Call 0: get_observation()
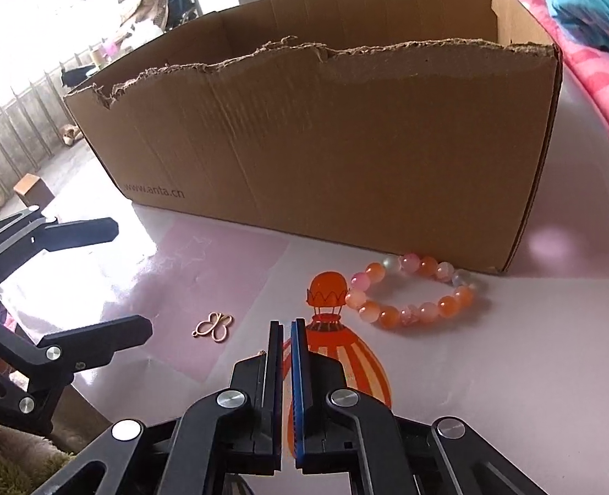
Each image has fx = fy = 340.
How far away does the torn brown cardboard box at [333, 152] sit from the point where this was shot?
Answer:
About 0.134 metres.
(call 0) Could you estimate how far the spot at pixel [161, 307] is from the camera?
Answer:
About 0.183 metres.
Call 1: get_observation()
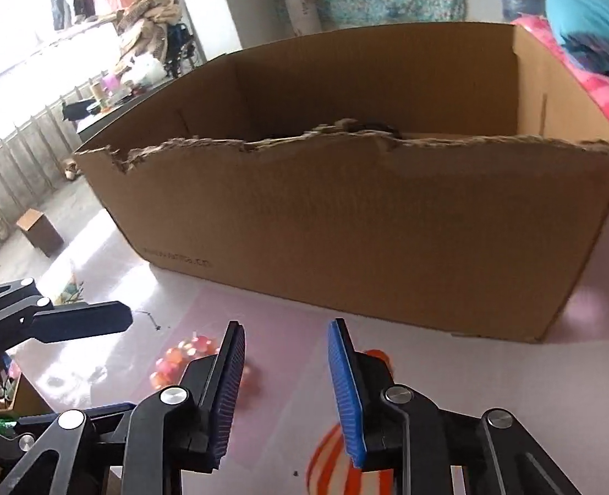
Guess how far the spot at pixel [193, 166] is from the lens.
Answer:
About 0.143 metres.
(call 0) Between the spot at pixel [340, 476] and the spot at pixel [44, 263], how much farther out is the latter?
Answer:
About 0.130 metres.
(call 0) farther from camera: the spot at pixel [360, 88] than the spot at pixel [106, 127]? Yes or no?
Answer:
No.
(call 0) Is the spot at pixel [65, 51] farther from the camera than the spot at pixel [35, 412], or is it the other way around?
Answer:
The spot at pixel [65, 51].
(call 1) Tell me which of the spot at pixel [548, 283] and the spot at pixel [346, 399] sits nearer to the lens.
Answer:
The spot at pixel [346, 399].
